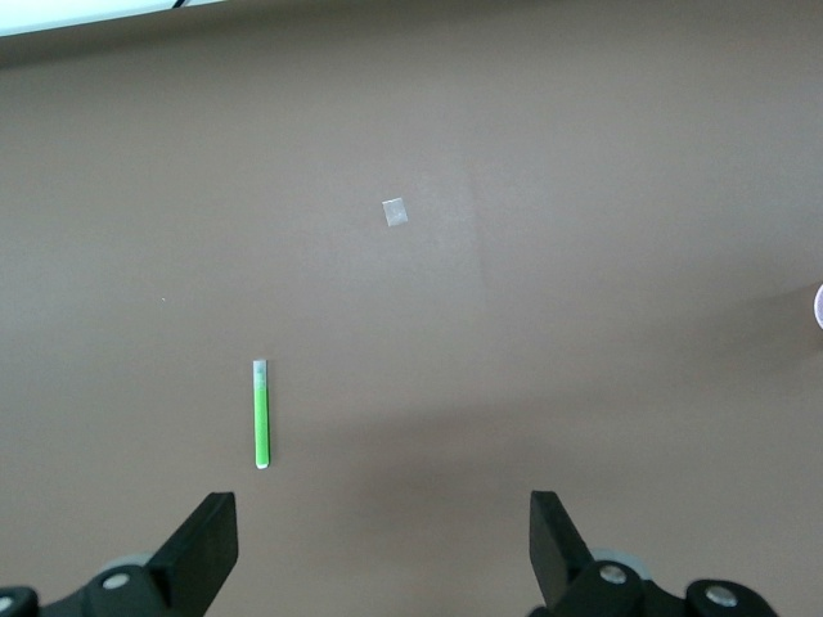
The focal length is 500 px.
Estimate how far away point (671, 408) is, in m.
0.573
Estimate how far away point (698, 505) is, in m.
0.572
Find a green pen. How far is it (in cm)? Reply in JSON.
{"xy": [261, 391], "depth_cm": 58.8}
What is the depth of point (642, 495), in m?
0.573
